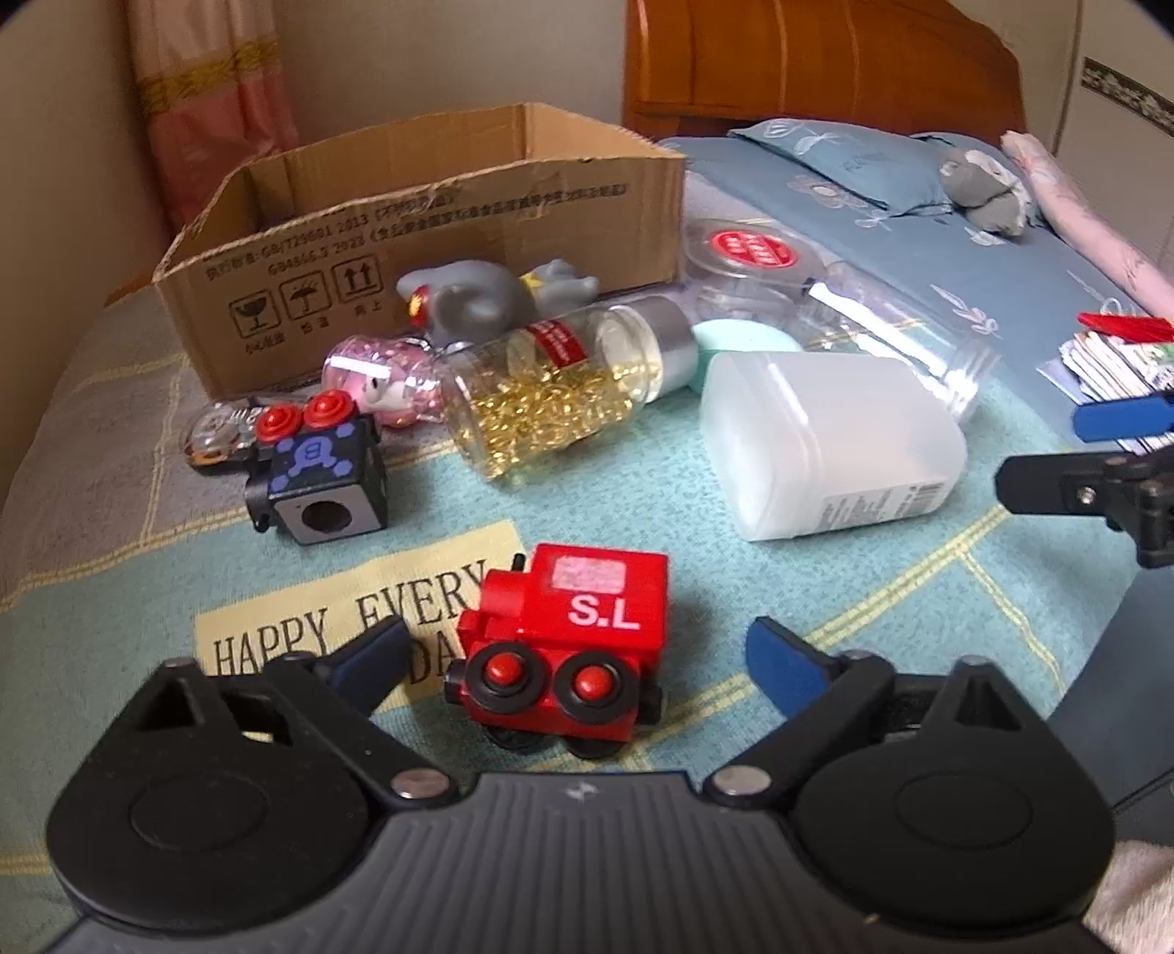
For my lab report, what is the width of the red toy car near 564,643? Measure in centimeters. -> Something like 4.9 centimeters.
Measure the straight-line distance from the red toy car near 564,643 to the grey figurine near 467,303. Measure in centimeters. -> Estimated: 12.3 centimeters.
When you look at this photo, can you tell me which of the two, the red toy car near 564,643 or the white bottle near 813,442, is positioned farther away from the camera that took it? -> The white bottle lies farther out.
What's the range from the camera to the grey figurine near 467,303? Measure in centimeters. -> Looks like 18.3 centimeters.
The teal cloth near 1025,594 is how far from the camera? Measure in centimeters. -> It's roughly 15.8 centimeters from the lens.
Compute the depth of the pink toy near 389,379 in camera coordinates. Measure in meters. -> Looks like 0.195 meters.
